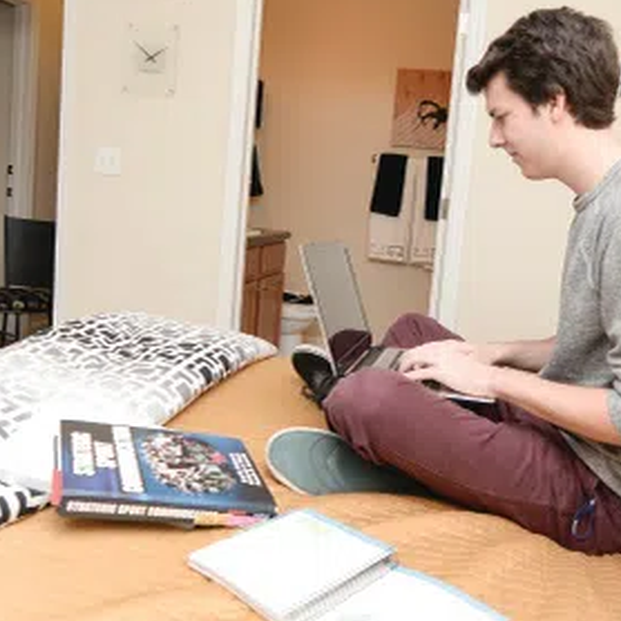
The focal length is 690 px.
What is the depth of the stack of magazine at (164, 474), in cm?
97.1
